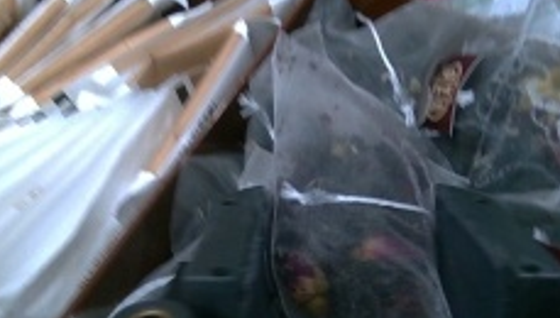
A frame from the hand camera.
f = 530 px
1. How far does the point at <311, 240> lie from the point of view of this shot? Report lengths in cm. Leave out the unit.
9.1
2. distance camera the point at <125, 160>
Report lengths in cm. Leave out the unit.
12.2
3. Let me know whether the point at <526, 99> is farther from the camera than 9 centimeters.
Yes.
